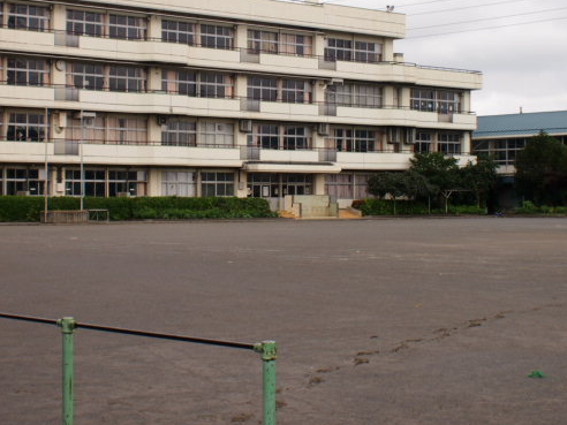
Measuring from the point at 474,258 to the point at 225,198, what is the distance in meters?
41.6

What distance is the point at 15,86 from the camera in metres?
58.0

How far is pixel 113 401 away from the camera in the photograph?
775 centimetres

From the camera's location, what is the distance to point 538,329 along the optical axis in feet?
36.5

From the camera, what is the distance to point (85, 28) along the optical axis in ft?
203

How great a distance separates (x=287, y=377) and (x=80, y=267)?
12980 mm

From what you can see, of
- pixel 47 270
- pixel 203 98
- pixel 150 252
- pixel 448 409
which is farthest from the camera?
pixel 203 98

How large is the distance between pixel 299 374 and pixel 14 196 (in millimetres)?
49554

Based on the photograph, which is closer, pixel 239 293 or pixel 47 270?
pixel 239 293

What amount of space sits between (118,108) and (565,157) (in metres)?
37.0

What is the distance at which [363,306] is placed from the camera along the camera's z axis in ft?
44.3

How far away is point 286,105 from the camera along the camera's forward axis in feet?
227

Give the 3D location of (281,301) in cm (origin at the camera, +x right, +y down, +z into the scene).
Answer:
(-3, 138, 1425)

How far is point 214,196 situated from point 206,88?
8239 mm

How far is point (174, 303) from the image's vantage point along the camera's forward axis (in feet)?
45.9

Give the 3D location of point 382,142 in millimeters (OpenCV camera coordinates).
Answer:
(8253, -5888, 76164)

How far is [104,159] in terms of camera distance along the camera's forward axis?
61.1m

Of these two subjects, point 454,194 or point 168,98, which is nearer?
point 168,98

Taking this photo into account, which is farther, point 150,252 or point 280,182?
point 280,182

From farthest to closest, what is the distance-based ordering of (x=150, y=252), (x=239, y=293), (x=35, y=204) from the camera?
1. (x=35, y=204)
2. (x=150, y=252)
3. (x=239, y=293)

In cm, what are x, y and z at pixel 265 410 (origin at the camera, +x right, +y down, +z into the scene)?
(-9, 97, 448)

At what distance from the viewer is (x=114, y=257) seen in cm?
2423

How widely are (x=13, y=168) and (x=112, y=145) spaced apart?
6576 millimetres
